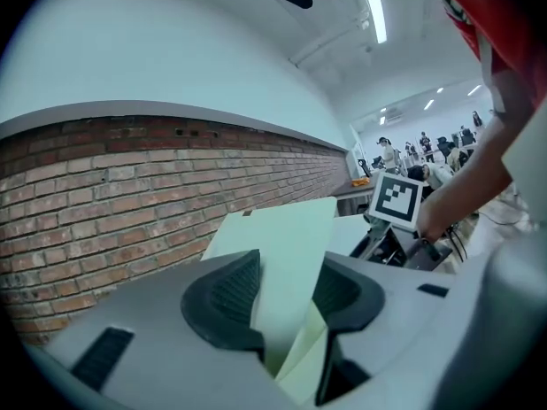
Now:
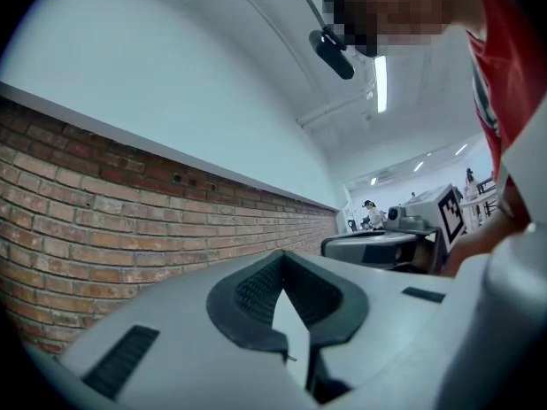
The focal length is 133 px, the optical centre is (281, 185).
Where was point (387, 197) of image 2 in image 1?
[398, 136]
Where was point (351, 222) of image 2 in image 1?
[362, 162]
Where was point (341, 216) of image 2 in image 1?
[351, 157]
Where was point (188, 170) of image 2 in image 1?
[188, 123]
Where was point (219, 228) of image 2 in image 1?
[229, 170]
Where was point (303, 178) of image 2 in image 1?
[305, 117]
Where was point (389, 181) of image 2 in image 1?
[398, 120]
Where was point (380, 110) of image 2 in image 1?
[380, 40]
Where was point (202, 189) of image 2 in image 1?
[205, 138]
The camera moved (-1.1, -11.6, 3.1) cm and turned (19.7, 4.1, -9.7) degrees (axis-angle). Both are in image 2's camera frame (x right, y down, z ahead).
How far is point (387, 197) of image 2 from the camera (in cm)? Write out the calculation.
Same point in image 1: (398, 136)
Lens distortion: too large to triangulate
Depth by eye ≈ 442.9 cm
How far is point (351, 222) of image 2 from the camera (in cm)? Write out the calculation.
Same point in image 1: (362, 162)
Lens distortion: too large to triangulate
Depth by eye ≈ 280.0 cm
